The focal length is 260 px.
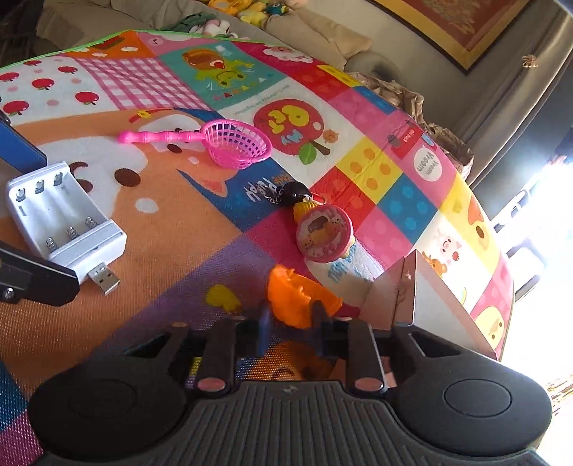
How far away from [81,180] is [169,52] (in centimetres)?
43.1

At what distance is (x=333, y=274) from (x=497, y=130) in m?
0.821

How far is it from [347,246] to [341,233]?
13mm

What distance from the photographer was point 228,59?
0.464 m

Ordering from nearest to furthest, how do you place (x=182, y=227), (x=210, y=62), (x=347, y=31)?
(x=182, y=227)
(x=210, y=62)
(x=347, y=31)

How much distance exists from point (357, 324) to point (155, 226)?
0.146m

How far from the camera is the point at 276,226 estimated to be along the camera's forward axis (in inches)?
10.49

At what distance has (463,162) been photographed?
63.7 centimetres

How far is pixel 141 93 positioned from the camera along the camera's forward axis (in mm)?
273

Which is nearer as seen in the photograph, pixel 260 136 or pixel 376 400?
pixel 376 400

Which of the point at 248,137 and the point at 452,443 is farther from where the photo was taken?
the point at 248,137

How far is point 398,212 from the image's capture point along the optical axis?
452 millimetres

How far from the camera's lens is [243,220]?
23.8 centimetres

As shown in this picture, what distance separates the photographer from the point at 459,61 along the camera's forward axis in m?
0.912

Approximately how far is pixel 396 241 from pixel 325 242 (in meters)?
0.247

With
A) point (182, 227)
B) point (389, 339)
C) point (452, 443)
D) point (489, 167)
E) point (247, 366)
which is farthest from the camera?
point (489, 167)

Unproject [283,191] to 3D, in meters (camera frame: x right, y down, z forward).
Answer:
(-0.007, -0.056, 0.295)

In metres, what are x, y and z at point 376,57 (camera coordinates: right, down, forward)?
(0.413, -0.884, 1.004)

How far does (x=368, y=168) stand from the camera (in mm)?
458

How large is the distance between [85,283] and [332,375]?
16.6 cm

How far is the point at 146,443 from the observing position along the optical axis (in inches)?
1.32

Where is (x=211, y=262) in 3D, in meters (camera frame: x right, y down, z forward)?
(-0.054, 0.014, 0.179)
